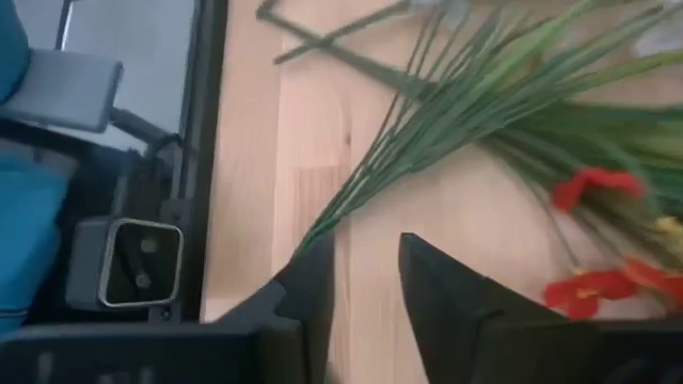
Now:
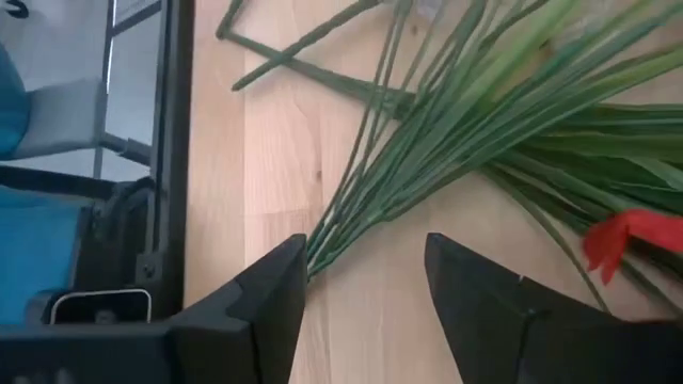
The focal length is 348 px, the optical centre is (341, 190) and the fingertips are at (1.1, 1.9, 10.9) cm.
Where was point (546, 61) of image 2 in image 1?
[536, 68]
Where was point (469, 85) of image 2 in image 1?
[480, 80]
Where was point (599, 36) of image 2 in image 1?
[576, 53]
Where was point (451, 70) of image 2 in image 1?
[470, 69]
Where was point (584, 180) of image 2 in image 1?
[558, 154]
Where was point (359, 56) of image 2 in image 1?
[389, 49]
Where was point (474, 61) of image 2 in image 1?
[485, 63]
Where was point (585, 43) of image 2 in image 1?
[566, 56]
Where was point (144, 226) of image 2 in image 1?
[171, 176]
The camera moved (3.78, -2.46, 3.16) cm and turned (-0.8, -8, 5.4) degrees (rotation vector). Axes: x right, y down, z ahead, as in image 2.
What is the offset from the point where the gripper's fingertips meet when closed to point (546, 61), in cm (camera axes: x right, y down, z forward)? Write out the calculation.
In image 1: (536, 68)
Lens distortion: small
With the camera's turn undone = (536, 68) rotated by (0.8, 8, -5.4) degrees = (593, 29)
Disparity in x = 593 − 546 = 47 px
Pixels from centre = 593 − 341 = 252 px
Depth = (focal length × move right − pixels from centre × move ahead) ÷ disparity = (348 × 3.78 − 252 × 3.16) ÷ 47 = (1315.44 − 796.32) ÷ 47 = 519.12 ÷ 47 = 11.0 cm
Right of the camera = (x − centre x) × depth ÷ focal length = (546 − 341) × 11.0 ÷ 348 = 6.5 cm
Down from the camera = (y − centre y) × depth ÷ focal length = (61 − 190) × 11.0 ÷ 348 = -4.1 cm
From the fingertips = (right, down, depth) − fingertips = (6.5, -4.1, 11.0) − (1.1, 1.9, 10.9) = (5.4, -6.0, 0.1) cm
If I closed now, would that point be between the fingertips? no
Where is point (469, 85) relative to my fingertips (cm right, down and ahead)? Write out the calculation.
In image 1: (480, 80)
Lens distortion: small
With the camera's turn undone = (480, 80) rotated by (0.8, 8, -5.4) degrees = (528, 51)
Disparity in x = 528 − 469 = 59 px
Pixels from centre = 528 − 341 = 187 px
Depth = (focal length × move right − pixels from centre × move ahead) ÷ disparity = (348 × 3.78 − 187 × 3.16) ÷ 59 = (1315.44 − 590.92) ÷ 59 = 724.52 ÷ 59 = 12.3 cm
Right of the camera = (x − centre x) × depth ÷ focal length = (469 − 341) × 12.3 ÷ 348 = 4.5 cm
Down from the camera = (y − centre y) × depth ÷ focal length = (85 − 190) × 12.3 ÷ 348 = -3.7 cm
From the fingertips = (right, down, depth) − fingertips = (4.5, -3.7, 12.3) − (1.1, 1.9, 10.9) = (3.4, -5.6, 1.4) cm
If I closed now, would that point be between the fingertips? no
